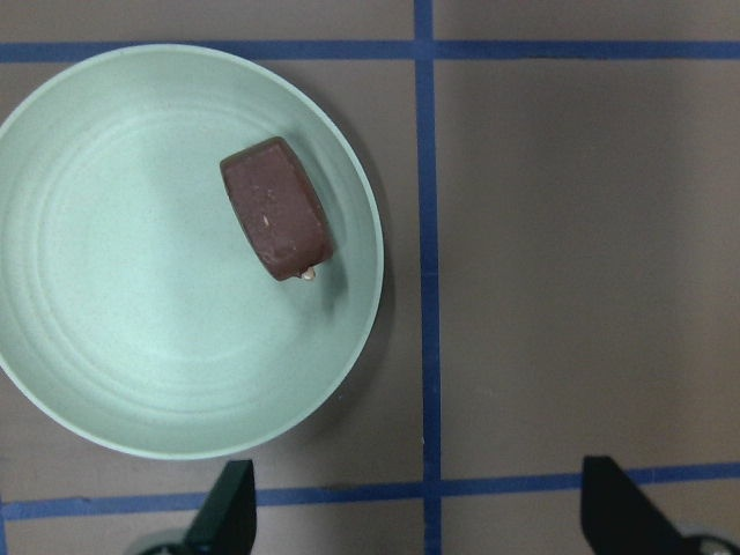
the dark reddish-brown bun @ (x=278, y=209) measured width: 3.7cm
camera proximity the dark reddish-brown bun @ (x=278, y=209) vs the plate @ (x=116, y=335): the dark reddish-brown bun
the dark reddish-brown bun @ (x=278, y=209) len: 6.6cm
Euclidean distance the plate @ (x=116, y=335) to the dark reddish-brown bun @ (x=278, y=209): 11.8cm
